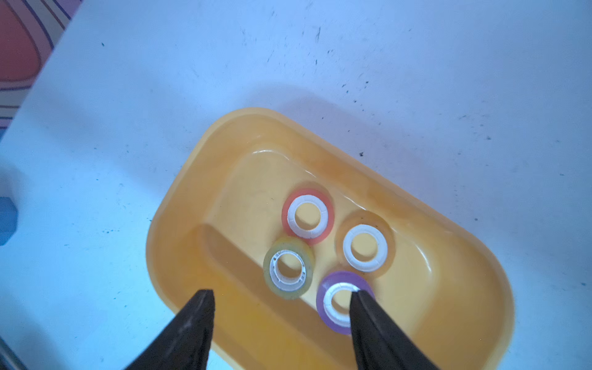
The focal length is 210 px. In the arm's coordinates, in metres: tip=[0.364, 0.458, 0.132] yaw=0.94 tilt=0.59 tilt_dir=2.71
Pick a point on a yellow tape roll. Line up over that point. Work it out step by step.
Yellow tape roll: at (286, 287)
Where the gripper would land: (303, 258)
Error right in the image: about -0.015 m
Error up in the image: about -0.025 m
Image right, in the arm's axes = (cos(yaw), sin(yaw)) = (cos(0.94), sin(0.94)) = (0.590, 0.808)
Image up, in the arm's axes = (-sin(yaw), cos(yaw)) = (-0.808, 0.590)
Move = error right * image right + error up * image up = -0.015 * (0.590, 0.808) + (-0.025) * (-0.808, 0.590) = (0.011, -0.027) m
Goal = tip + move = (0.364, 0.458) + (0.011, -0.027) = (0.375, 0.431) m
Length of the move = sqrt(0.011^2 + (-0.027)^2) = 0.029 m
Already lined up (within 0.02 m)? 0.029 >= 0.02, so no
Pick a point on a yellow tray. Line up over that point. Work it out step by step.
Yellow tray: at (442, 292)
Where the gripper would land: (303, 258)
Error right in the image: about 0.122 m
Error up in the image: about -0.025 m
Image right, in the arm's axes = (cos(yaw), sin(yaw)) = (cos(0.94), sin(0.94)) = (0.590, 0.808)
Image up, in the arm's axes = (-sin(yaw), cos(yaw)) = (-0.808, 0.590)
Move = error right * image right + error up * image up = 0.122 * (0.590, 0.808) + (-0.025) * (-0.808, 0.590) = (0.092, 0.084) m
Goal = tip + move = (0.364, 0.458) + (0.092, 0.084) = (0.456, 0.542) m
Length of the move = sqrt(0.092^2 + 0.084^2) = 0.125 m
Already lined up (within 0.02 m)? 0.125 >= 0.02, so no
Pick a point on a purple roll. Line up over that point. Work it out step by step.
Purple roll: at (342, 280)
Where the gripper would land: (303, 258)
Error right in the image: about 0.035 m
Error up in the image: about -0.019 m
Image right, in the arm's axes = (cos(yaw), sin(yaw)) = (cos(0.94), sin(0.94)) = (0.590, 0.808)
Image up, in the arm's axes = (-sin(yaw), cos(yaw)) = (-0.808, 0.590)
Move = error right * image right + error up * image up = 0.035 * (0.590, 0.808) + (-0.019) * (-0.808, 0.590) = (0.036, 0.017) m
Goal = tip + move = (0.364, 0.458) + (0.036, 0.017) = (0.400, 0.475) m
Length of the move = sqrt(0.036^2 + 0.017^2) = 0.040 m
Already lined up (within 0.02 m)? 0.040 >= 0.02, so no
